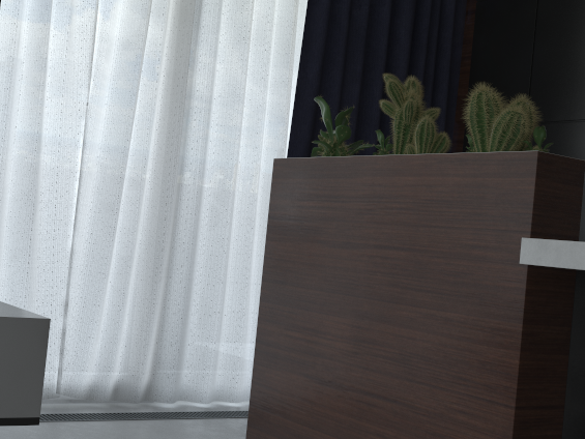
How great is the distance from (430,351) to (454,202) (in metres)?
0.38

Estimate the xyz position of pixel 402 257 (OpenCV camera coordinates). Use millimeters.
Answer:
(291, 101, 2493)

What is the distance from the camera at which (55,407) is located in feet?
10.9

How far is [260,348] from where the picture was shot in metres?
2.96

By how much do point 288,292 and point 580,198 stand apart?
96 centimetres

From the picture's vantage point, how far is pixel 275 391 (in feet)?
9.42

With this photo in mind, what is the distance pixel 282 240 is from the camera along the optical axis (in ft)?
9.58

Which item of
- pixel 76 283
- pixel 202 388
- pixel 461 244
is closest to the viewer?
pixel 461 244

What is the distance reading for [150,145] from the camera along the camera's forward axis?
3.56m

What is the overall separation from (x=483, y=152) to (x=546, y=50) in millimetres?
1975

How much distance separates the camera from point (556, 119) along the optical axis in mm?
4015

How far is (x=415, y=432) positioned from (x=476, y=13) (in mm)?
2590

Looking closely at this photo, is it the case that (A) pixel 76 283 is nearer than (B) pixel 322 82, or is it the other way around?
(A) pixel 76 283

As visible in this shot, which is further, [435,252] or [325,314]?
[325,314]

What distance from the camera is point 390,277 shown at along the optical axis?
2.52 m

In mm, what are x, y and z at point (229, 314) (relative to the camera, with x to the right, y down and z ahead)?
(-265, 395, 3818)

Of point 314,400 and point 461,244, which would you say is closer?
point 461,244

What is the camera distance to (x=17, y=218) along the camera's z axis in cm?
322

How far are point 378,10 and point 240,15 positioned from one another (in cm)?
73

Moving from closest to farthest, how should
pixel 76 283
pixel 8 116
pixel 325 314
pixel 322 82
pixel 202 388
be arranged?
pixel 325 314
pixel 8 116
pixel 76 283
pixel 202 388
pixel 322 82

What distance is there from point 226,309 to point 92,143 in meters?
0.92

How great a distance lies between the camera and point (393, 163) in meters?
2.55

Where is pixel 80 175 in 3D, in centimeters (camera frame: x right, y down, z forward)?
(-79, -16, 335)
